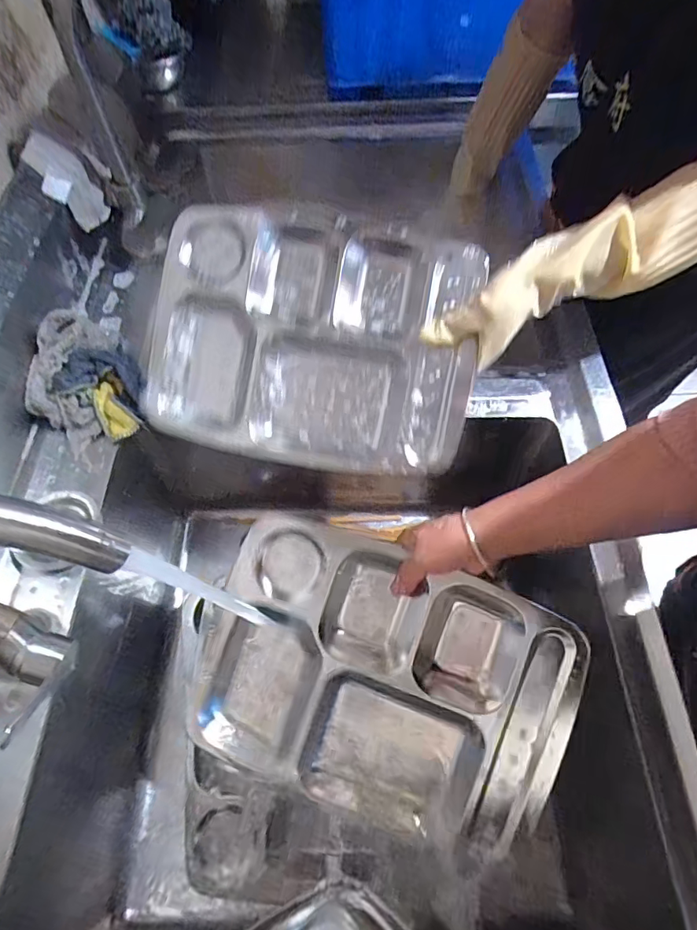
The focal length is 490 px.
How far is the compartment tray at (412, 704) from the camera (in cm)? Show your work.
Edge pixels: (186, 605), (565, 755)
True size ≈ 40.2 cm
Size in the image = √((565 − 186)² + (755 − 605)²) = 408 px
Distance from the camera = focal length × true size / size in the image = 490 × 40.2 / 408 = 48.3 cm
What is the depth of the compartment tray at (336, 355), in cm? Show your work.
Edge pixels: (148, 342), (474, 344)
True size ≈ 36.0 cm
Size in the image = √((474 − 148)² + (344 − 342)²) = 326 px
Distance from the camera = focal length × true size / size in the image = 490 × 36.0 / 326 = 54.1 cm
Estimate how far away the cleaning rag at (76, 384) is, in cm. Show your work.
Edge pixels: (81, 312), (82, 460)
True size ≈ 16.7 cm
Size in the image = √((82 − 81)² + (460 − 312)²) = 148 px
Distance from the camera = focal length × true size / size in the image = 490 × 16.7 / 148 = 55.3 cm
